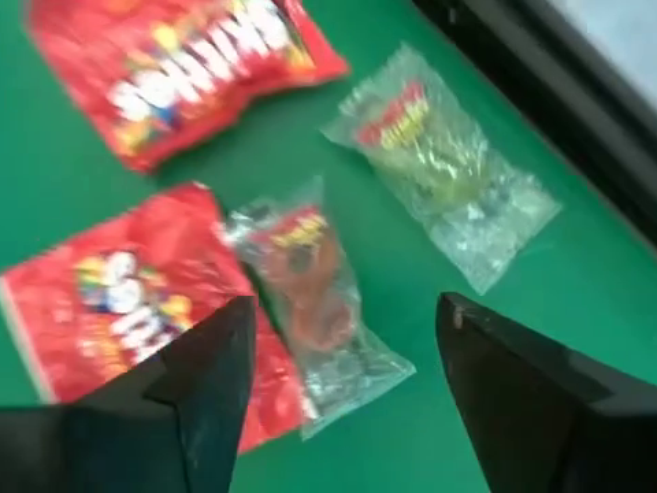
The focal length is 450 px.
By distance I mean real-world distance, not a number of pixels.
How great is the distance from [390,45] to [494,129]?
1.72 inches

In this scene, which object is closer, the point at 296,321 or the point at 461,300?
the point at 461,300

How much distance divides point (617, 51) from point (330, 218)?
110 millimetres

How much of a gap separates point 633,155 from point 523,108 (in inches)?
1.38

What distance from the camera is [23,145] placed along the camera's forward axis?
0.14m

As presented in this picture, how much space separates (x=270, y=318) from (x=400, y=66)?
0.09m

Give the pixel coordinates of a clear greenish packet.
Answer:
(440, 163)

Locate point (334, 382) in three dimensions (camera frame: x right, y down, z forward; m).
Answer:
(0.002, 0.042, 0.139)

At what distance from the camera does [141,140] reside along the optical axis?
12.5 cm

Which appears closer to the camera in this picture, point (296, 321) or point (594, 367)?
point (594, 367)

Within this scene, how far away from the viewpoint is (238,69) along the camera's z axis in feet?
0.42

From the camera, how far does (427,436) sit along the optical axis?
147 millimetres

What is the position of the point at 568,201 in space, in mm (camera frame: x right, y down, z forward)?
(80, -15, 152)

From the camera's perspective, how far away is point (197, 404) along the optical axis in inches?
2.56

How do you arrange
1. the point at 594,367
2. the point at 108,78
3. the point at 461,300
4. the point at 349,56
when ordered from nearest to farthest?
1. the point at 594,367
2. the point at 461,300
3. the point at 108,78
4. the point at 349,56

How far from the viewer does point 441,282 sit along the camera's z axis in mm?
148

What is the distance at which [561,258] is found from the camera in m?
0.15

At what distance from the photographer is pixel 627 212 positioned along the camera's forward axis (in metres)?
0.15
